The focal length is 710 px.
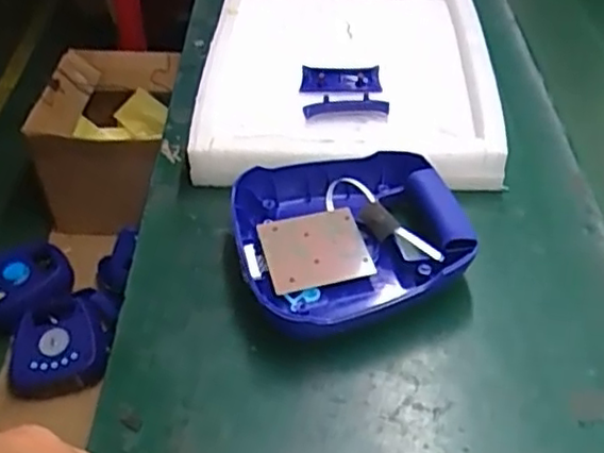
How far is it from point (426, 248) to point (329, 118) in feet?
0.647

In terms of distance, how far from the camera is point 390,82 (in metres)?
0.733

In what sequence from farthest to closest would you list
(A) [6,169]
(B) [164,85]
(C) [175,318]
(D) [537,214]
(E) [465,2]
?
(A) [6,169] > (B) [164,85] > (E) [465,2] > (D) [537,214] > (C) [175,318]

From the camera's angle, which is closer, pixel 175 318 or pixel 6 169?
pixel 175 318

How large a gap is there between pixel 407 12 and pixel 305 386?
1.581 feet

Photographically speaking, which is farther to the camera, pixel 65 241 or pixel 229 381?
pixel 65 241

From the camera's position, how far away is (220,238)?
0.605 meters

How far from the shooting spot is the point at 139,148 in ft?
4.816

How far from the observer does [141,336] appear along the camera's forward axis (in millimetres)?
544

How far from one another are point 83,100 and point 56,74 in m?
0.090

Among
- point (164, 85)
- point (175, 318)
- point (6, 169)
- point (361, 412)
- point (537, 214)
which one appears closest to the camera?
point (361, 412)

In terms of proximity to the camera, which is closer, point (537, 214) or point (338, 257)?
point (338, 257)

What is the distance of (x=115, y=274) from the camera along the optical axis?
154.4cm

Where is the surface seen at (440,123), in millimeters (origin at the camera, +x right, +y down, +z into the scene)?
(135, -100, 679)

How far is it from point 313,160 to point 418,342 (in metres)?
0.184

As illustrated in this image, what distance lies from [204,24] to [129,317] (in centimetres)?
43.7

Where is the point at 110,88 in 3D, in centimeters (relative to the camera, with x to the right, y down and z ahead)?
(-42.1, -30.4, 158.6)

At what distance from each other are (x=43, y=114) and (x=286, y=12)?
2.685ft

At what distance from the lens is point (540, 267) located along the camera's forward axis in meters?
0.576

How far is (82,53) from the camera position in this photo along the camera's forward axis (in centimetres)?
160.1

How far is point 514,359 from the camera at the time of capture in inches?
20.07

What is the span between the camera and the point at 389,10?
2.692 ft

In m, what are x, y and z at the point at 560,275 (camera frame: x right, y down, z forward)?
(0.210, 0.040, 0.569)
